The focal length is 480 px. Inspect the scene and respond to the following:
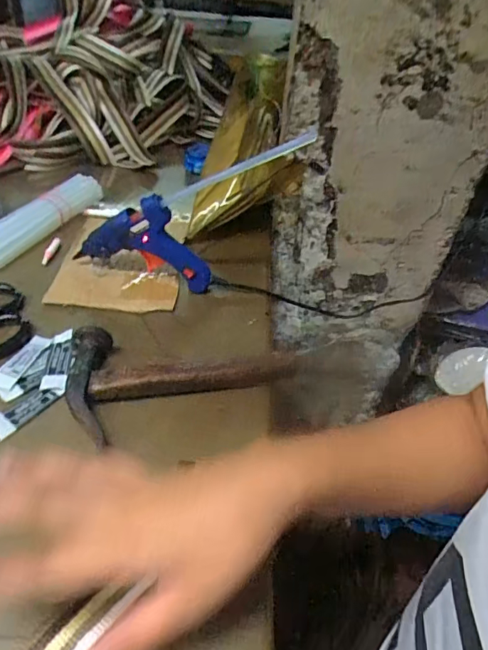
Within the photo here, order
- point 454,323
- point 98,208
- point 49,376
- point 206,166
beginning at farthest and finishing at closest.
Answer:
point 454,323, point 206,166, point 98,208, point 49,376

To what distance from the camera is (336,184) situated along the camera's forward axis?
1.666 feet

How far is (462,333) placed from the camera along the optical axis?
0.765 metres

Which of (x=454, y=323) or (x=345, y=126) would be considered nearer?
(x=345, y=126)

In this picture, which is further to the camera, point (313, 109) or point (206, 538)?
point (313, 109)

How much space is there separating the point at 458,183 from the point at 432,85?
0.105m

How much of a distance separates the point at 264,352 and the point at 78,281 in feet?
0.675

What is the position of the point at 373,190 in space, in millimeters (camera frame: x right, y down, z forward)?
(139, -144, 510)

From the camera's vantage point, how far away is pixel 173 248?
0.471 meters

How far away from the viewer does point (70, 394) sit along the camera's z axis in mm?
357

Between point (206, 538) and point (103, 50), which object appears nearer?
point (206, 538)

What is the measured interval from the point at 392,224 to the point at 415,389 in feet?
1.039

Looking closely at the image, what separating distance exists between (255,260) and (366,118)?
0.201m

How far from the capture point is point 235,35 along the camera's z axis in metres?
1.473

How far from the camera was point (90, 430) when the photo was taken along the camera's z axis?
13.78 inches

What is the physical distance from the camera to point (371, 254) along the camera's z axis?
0.559m

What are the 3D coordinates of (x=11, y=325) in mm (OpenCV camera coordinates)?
(-214, 0, 438)

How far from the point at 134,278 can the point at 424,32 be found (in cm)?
35.8

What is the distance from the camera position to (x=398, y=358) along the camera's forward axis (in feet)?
2.233

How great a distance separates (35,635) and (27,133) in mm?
719

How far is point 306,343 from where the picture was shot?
66.3 centimetres

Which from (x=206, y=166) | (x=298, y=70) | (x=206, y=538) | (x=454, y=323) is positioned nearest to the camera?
(x=206, y=538)

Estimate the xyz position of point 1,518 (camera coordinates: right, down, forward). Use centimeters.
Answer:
(-12.0, 9.6, 23.6)
